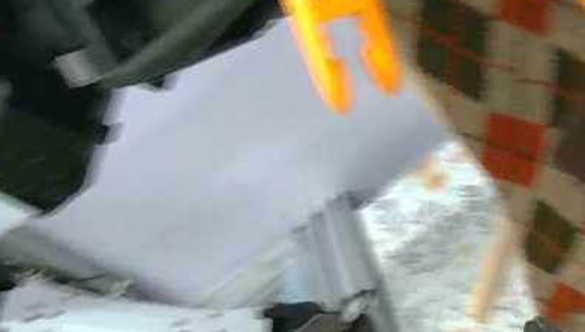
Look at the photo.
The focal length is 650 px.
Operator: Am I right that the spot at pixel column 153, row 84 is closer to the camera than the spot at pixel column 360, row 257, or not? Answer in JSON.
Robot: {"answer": true}
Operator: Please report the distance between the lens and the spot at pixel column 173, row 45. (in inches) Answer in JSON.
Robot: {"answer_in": 7.8}
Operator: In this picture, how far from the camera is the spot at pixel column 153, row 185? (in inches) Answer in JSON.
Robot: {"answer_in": 31.7}
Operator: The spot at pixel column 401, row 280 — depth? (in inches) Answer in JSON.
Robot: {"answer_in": 26.9}
